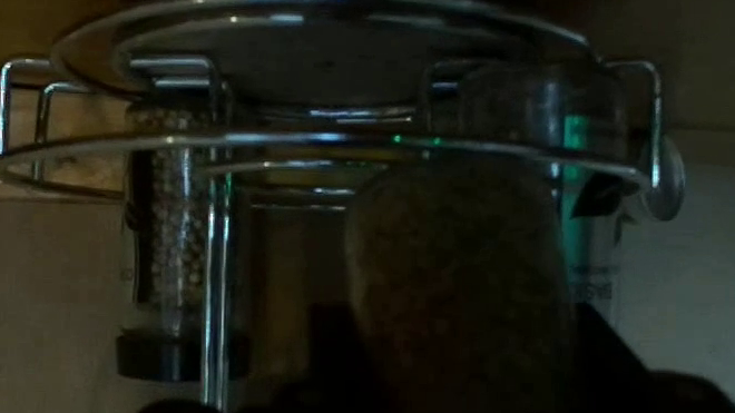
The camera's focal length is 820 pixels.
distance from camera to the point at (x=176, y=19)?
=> Roughly 18.0 cm
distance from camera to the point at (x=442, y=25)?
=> Roughly 17.7 cm
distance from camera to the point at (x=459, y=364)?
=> Roughly 13.9 cm
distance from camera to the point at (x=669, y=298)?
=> Roughly 48.0 cm
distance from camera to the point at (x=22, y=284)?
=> Roughly 29.7 cm
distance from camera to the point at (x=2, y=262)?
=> Roughly 29.6 cm
